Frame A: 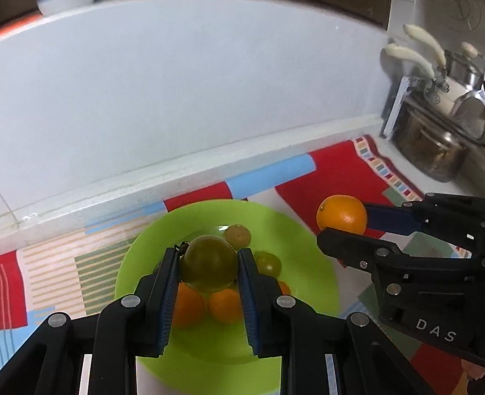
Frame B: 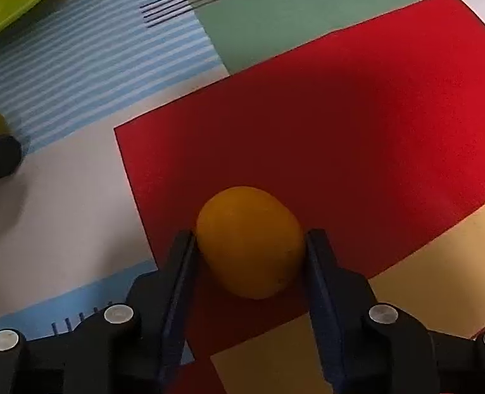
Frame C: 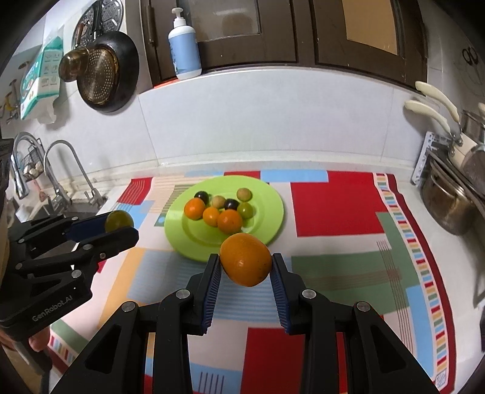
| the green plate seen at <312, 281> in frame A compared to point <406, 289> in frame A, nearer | Point <406, 289> in frame A |
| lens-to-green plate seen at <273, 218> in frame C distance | 311 mm |
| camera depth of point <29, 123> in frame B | 166 mm |
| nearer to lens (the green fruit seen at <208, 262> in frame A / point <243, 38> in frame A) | The green fruit seen at <208, 262> in frame A |
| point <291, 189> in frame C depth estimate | 389 mm |
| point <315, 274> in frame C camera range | 242 mm |
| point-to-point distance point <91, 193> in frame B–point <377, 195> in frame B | 110 mm |
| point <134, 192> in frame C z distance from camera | 440 mm |
